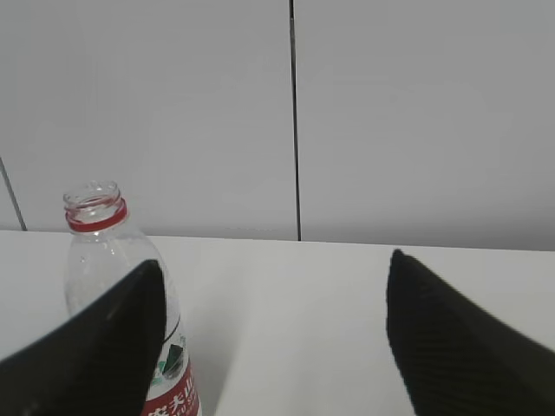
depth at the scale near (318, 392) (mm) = Not in this picture.
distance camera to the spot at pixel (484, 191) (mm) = 530
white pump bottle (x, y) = No white pump bottle in view.
